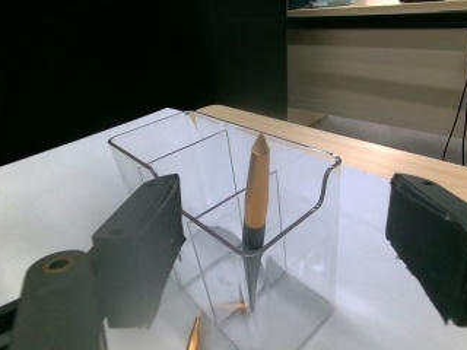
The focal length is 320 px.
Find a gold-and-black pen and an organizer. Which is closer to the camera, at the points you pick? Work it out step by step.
Gold-and-black pen: at (257, 188), depth ≈ 8.7 cm
Organizer: at (295, 250), depth ≈ 13.0 cm
Compare the depths: 8.7 < 13.0
Closer: gold-and-black pen
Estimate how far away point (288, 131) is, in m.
0.468
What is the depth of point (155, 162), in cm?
16.6
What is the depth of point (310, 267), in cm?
14.4
